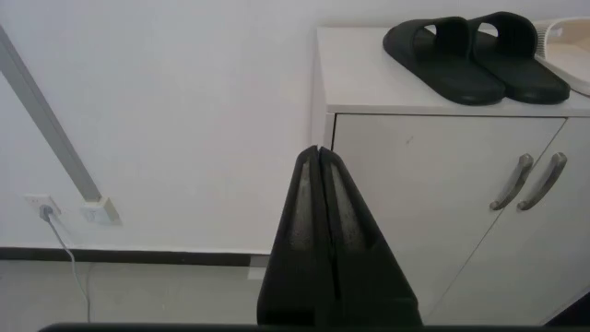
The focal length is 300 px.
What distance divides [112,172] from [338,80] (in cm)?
70.1

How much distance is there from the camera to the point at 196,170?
0.793 meters

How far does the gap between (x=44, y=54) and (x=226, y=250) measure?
2.364 feet

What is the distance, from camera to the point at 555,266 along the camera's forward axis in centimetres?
55.0

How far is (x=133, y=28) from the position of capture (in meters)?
0.568

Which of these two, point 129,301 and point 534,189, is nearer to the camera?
point 534,189

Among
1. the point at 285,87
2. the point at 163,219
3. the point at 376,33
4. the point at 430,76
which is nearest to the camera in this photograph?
the point at 430,76

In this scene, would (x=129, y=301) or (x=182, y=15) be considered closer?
(x=182, y=15)

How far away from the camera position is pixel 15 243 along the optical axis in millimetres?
1010

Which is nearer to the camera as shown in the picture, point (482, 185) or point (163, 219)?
point (482, 185)

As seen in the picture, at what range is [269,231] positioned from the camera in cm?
94.1

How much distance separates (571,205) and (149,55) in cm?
77.7

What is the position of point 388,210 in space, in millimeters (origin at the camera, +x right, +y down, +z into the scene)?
(143, 60, 438)

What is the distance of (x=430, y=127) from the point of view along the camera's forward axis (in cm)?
34.2

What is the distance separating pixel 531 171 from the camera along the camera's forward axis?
39.3cm

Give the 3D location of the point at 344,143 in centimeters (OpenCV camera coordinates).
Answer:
(6.2, -3.1, 35.2)

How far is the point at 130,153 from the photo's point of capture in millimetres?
758

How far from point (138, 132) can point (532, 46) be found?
2.518 feet

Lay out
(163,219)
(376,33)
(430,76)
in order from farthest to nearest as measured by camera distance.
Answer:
(163,219)
(376,33)
(430,76)

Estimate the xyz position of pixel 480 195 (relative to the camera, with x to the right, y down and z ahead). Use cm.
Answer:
(27.1, 3.7, 42.1)

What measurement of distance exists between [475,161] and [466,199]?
0.241 feet

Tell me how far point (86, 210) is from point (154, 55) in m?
0.537

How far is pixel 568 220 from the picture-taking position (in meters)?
0.465
